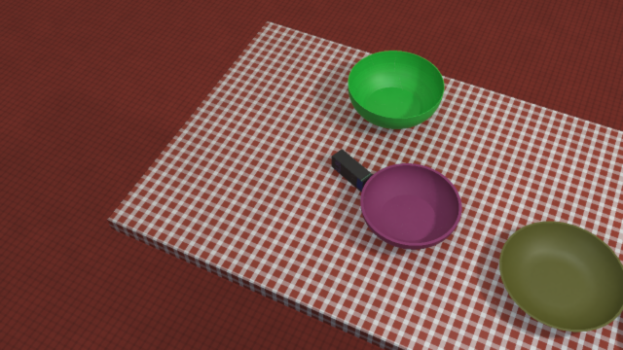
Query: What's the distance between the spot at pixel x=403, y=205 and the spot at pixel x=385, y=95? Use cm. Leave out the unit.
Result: 23.4
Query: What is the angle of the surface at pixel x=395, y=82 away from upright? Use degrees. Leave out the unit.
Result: 54
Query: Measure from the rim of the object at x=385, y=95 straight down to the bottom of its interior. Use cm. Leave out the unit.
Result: 5.6
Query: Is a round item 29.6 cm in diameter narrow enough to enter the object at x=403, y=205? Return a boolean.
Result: false
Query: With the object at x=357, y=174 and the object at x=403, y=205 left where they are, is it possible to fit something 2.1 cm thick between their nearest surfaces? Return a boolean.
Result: false
